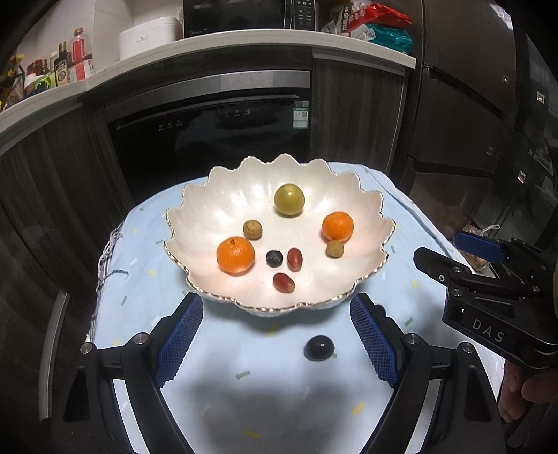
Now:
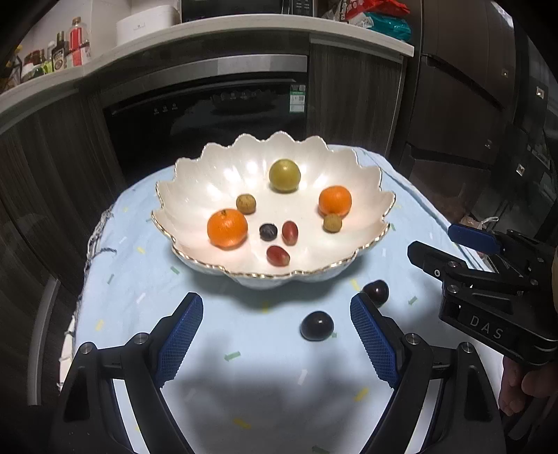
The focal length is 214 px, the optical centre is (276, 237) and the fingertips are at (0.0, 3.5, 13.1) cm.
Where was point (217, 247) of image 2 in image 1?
[226, 273]
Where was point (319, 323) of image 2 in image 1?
[321, 346]
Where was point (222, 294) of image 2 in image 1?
[232, 318]
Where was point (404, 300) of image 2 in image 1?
[400, 321]
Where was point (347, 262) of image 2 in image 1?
[347, 294]
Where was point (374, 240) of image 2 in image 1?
[373, 271]
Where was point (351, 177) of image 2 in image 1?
[353, 202]
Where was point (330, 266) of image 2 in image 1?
[331, 300]
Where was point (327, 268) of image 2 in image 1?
[328, 301]
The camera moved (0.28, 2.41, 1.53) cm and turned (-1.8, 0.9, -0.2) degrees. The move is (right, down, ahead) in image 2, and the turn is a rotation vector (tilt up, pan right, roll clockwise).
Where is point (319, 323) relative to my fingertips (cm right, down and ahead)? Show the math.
Same point in image 1: (321, 346)
Lens distortion: too large to triangulate
Estimated depth: about 16.3 cm
Right of the camera: about 3.5 cm
Down from the camera: about 7.0 cm
Offset = (right, down, depth) - fingertips = (3.5, 7.0, 16.3) - (0.0, 3.5, 13.1) = (3.5, 3.5, 3.2) cm
Would closing now pinch that exact spot? no
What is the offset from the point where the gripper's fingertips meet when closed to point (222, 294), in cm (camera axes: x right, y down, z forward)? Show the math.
Same point in image 1: (232, 318)
Lens distortion: too large to triangulate
Estimated depth: about 20.5 cm
Right of the camera: about -5.4 cm
Down from the camera: about 5.8 cm
Offset = (right, down, depth) - fingertips = (-5.4, 5.8, 20.5) - (0.0, 3.5, 13.1) = (-5.4, 2.3, 7.4) cm
Would closing now pinch that exact spot? no
